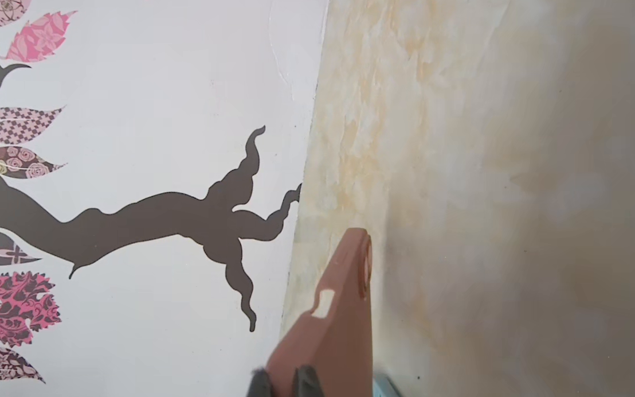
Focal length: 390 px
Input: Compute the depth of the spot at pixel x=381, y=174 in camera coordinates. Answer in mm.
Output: I'd say 297 millimeters.
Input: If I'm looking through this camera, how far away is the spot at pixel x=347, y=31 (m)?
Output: Roughly 0.371 meters.
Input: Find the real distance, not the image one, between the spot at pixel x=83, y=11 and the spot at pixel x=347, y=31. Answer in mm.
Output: approx 288 millimeters
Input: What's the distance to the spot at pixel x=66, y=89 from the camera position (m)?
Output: Maybe 0.398 meters.
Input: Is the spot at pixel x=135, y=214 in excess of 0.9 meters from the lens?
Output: no
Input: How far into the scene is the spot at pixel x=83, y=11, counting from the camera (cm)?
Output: 38.8 centimeters from the camera.
